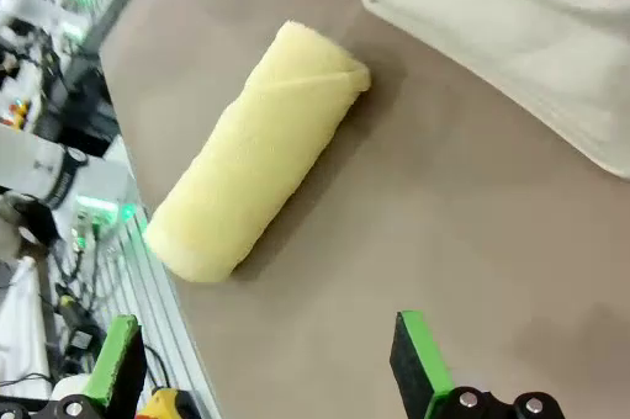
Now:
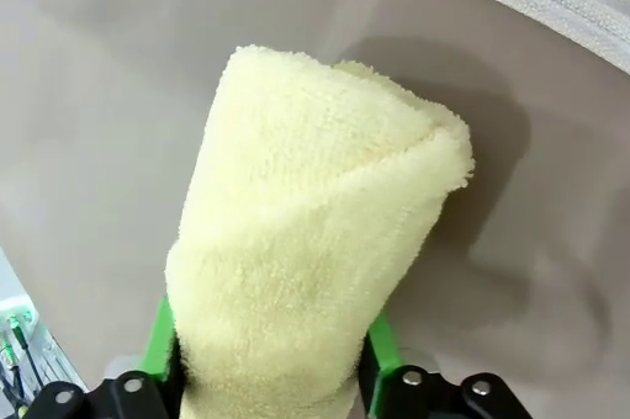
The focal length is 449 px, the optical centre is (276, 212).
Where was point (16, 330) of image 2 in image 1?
[95, 226]
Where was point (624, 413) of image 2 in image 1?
[409, 204]
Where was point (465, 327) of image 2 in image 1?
[342, 154]
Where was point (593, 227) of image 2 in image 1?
[405, 112]
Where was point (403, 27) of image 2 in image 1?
[357, 35]
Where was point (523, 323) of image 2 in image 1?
[366, 153]
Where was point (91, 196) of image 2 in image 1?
[199, 104]
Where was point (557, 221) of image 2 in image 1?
[390, 109]
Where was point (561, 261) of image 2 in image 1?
[388, 126]
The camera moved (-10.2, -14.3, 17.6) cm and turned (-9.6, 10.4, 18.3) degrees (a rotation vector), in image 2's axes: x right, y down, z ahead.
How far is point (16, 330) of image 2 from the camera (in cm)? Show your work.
Match in image 1: (95, 226)
Lens distortion: too large to triangulate
Estimated depth ~ 56.8 cm
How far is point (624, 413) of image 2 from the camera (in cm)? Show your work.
Match in image 1: (409, 204)
Lens distortion: too large to triangulate
Estimated depth ~ 11.3 cm
